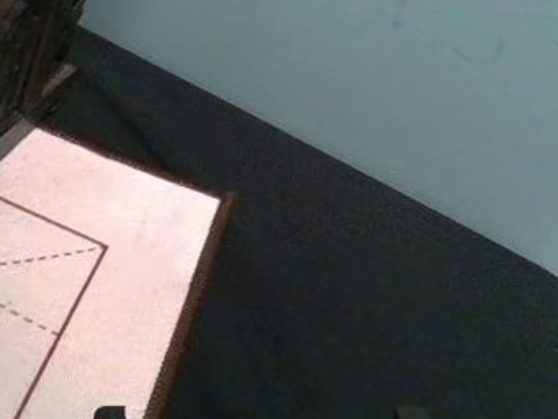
quick q: the spot at pixel x=169, y=213 farther from cam than the spot at pixel x=370, y=283? Answer: No.
Am I right that the spot at pixel x=532, y=157 is closer to the camera than the spot at pixel x=221, y=341, or not? Answer: No.
The spot at pixel x=496, y=30 vs the spot at pixel x=38, y=87: is the first one farther from the camera? Answer: Yes.
